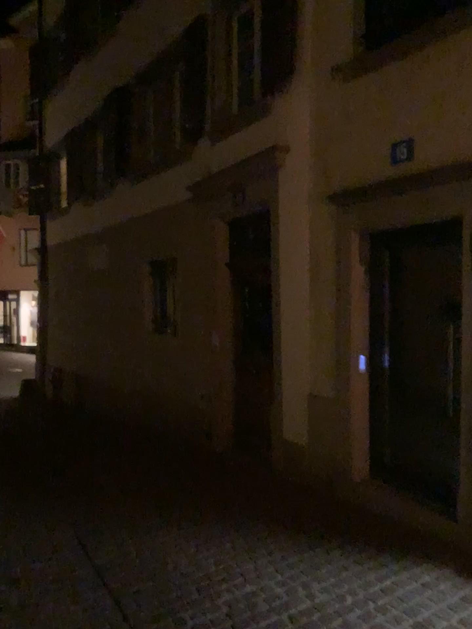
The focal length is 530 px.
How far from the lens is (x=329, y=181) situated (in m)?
4.26

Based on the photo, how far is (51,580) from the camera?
3.24m

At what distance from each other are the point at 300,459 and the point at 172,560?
1.60 meters

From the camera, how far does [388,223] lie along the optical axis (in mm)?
3803

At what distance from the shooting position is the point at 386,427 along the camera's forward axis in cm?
402

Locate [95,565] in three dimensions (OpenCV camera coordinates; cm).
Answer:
(-90, 166, 341)

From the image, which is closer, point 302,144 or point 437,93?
point 437,93

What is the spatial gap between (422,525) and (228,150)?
11.3ft

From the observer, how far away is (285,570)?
3.17 metres

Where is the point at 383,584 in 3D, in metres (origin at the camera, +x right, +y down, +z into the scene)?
(0.82, 1.53, 2.92)

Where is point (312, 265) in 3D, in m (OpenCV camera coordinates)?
(0.64, -0.35, 4.38)

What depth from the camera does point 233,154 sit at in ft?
15.8

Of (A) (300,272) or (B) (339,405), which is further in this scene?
(A) (300,272)

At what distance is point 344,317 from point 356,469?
121cm

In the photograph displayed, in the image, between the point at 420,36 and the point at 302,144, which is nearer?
the point at 420,36

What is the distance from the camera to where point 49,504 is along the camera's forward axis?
4500mm

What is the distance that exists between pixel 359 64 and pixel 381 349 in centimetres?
214

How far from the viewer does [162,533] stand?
3.81 m

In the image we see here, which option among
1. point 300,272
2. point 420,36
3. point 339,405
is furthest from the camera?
point 300,272

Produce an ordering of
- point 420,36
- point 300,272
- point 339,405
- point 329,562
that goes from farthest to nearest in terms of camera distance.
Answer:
point 300,272
point 339,405
point 420,36
point 329,562

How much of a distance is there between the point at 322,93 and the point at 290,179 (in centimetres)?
74

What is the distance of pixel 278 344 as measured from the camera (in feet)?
15.7

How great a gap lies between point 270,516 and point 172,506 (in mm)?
887
